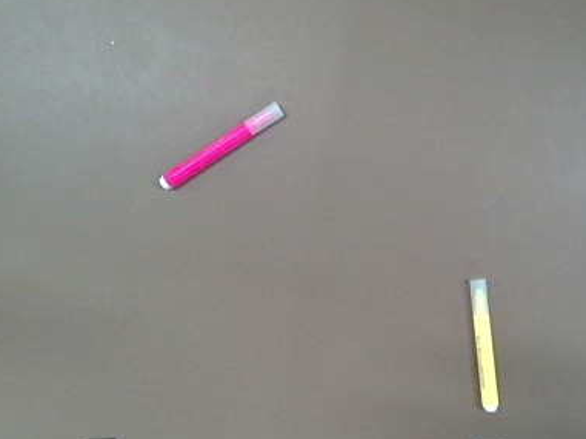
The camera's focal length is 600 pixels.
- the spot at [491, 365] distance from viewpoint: 56 cm
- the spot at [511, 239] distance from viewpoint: 56 cm
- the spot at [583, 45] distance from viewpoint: 54 cm
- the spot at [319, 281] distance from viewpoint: 58 cm
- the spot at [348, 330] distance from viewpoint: 58 cm
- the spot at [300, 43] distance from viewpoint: 56 cm
